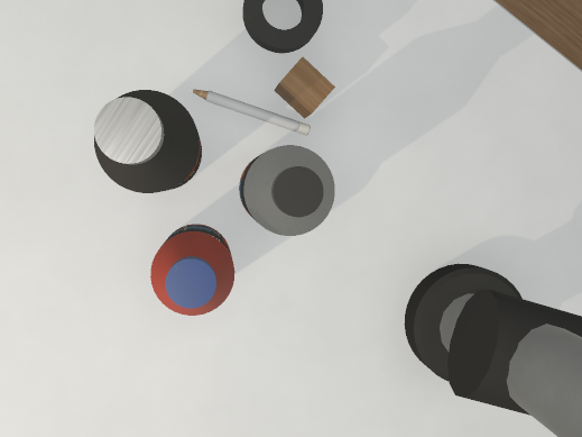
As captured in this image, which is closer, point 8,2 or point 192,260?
point 192,260

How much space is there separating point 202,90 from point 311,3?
10.6 centimetres

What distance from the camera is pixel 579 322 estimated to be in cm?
44.3

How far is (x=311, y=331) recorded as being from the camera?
572mm

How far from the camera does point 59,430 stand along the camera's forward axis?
55.5 cm

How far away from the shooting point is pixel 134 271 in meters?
0.55

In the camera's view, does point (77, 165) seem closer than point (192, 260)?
No

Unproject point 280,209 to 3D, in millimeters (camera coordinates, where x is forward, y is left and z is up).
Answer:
(417, 6, 5)

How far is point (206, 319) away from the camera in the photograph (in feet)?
1.85

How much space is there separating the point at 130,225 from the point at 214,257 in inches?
5.13

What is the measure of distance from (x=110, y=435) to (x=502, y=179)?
1.244 ft

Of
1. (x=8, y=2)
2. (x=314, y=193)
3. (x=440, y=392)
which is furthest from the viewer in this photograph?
(x=440, y=392)

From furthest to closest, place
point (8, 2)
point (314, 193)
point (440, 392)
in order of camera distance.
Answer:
point (440, 392) → point (8, 2) → point (314, 193)

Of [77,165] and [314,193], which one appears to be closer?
[314,193]

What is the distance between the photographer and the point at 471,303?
47.1 centimetres

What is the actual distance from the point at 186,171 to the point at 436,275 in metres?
0.24

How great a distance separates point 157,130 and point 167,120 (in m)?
0.06

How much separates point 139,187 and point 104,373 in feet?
0.70

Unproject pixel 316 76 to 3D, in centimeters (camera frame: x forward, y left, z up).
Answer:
(52.1, -1.9, 10.4)

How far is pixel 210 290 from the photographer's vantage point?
42.3cm

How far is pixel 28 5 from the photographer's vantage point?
1.758 feet

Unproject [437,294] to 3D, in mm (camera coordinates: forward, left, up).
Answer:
(546, -114, -59)

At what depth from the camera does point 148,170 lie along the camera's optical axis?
0.38 m
